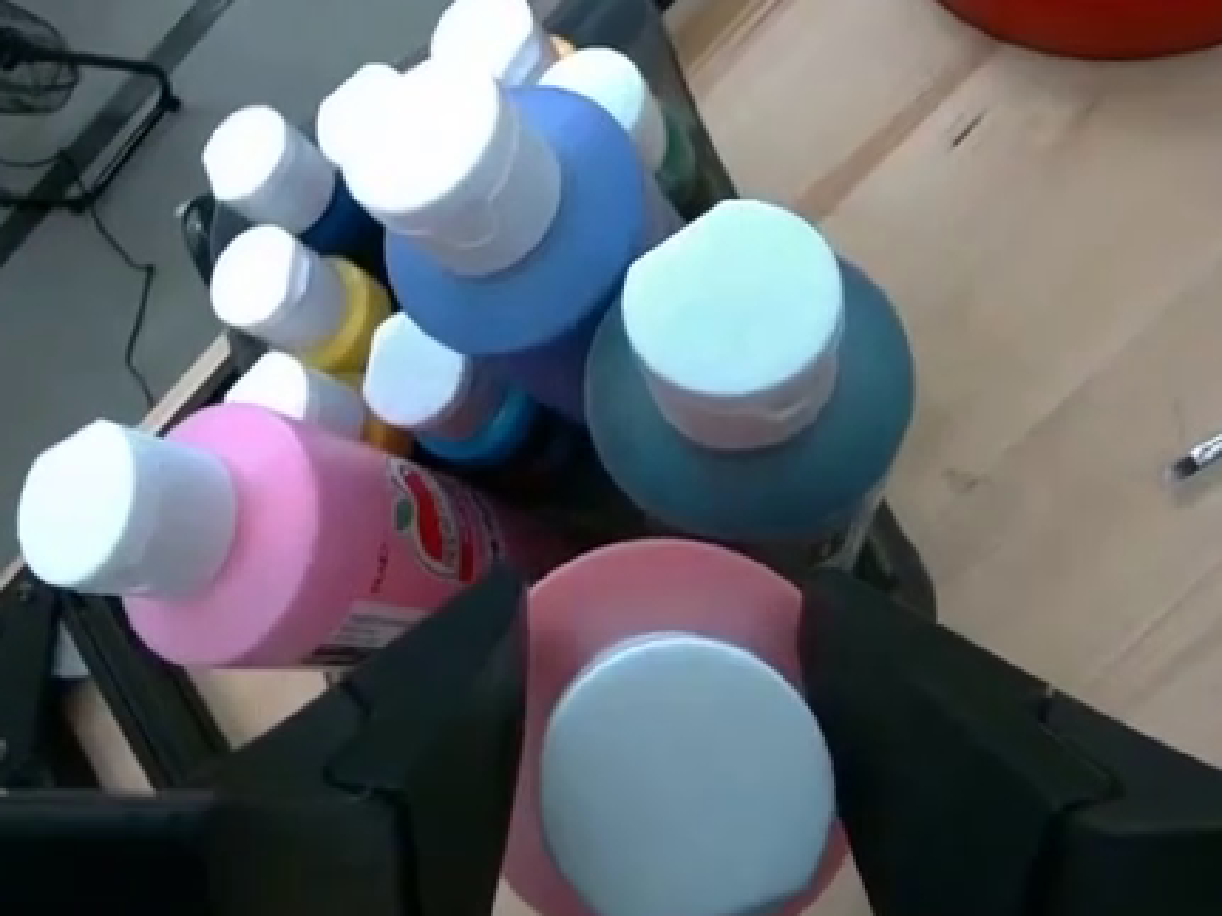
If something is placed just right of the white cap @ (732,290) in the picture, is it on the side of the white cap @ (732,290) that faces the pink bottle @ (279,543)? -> No
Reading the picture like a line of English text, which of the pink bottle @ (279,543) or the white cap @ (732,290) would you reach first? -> The pink bottle
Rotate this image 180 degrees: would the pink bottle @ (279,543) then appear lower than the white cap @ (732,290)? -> No
